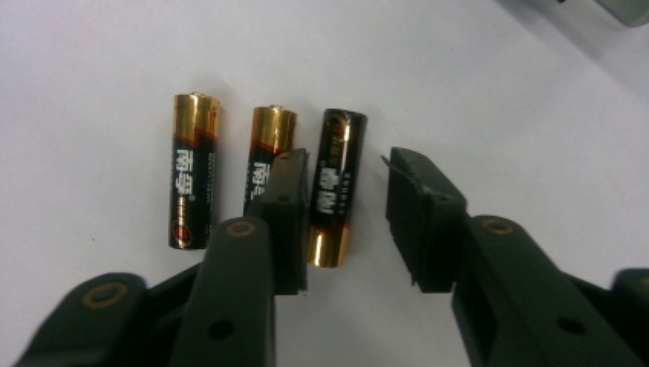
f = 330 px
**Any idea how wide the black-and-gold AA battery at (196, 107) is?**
0.013 m

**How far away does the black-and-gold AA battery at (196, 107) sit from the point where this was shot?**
0.103 m

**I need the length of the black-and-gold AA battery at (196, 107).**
0.049 m

